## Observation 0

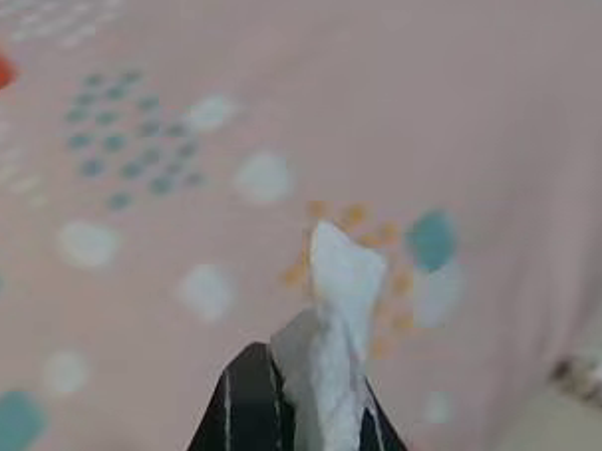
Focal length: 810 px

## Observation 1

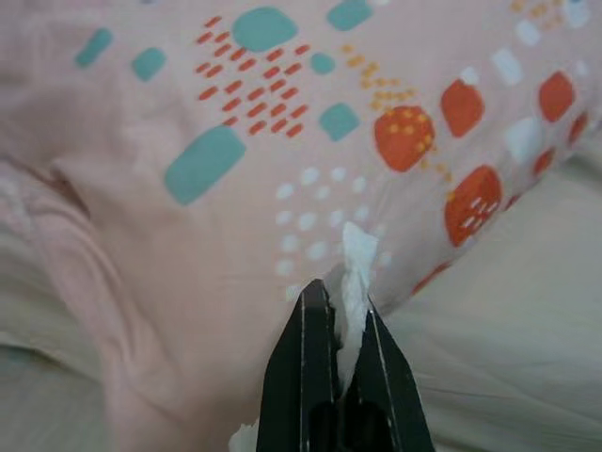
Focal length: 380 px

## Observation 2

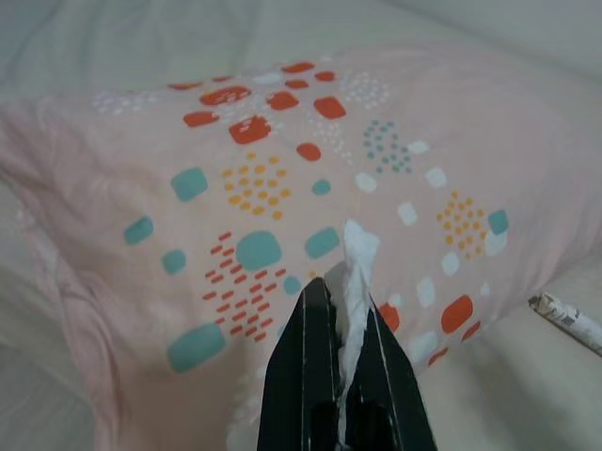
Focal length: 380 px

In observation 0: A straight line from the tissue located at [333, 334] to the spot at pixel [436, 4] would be 0.328 meters long.
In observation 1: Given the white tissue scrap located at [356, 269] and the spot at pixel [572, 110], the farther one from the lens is the spot at pixel [572, 110].
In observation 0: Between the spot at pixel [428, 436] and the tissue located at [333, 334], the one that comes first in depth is the tissue located at [333, 334].
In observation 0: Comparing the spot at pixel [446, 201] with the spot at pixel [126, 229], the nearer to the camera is the spot at pixel [126, 229].
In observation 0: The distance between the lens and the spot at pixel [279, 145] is 0.303 meters.
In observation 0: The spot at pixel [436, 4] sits 0.387 meters from the camera.
